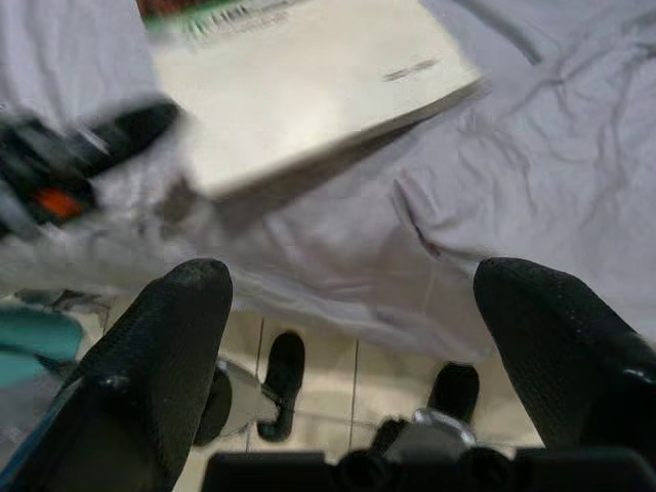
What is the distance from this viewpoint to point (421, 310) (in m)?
0.351

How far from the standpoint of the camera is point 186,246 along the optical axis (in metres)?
0.320

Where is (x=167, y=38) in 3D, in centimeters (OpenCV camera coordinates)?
(-12.7, -16.2, 32.9)

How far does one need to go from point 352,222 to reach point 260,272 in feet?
0.311

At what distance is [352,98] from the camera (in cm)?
27.1

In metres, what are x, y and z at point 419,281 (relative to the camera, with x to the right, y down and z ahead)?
(0.068, 0.029, 0.307)

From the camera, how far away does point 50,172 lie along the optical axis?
8.56 inches

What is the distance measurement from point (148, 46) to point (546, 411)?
0.371 metres

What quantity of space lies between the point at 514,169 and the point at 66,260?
35.8 centimetres

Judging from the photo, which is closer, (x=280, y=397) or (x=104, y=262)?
(x=104, y=262)

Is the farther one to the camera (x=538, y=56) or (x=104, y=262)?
(x=104, y=262)

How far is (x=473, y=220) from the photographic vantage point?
0.657 feet

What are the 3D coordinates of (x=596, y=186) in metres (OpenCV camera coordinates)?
(0.130, -0.027, 0.201)

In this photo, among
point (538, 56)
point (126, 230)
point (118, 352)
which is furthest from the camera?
point (126, 230)

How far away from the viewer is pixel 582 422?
66 millimetres

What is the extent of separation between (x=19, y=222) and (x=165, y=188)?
0.343 feet

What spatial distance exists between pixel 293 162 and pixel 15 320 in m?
0.832

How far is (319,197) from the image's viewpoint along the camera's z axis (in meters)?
0.284

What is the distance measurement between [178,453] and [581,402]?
67 mm

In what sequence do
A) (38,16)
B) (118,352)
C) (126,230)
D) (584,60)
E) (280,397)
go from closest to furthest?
(118,352) < (584,60) < (126,230) < (38,16) < (280,397)

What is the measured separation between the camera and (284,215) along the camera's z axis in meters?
0.292

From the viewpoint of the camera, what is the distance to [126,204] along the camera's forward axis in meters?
0.323

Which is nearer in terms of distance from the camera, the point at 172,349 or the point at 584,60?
the point at 172,349
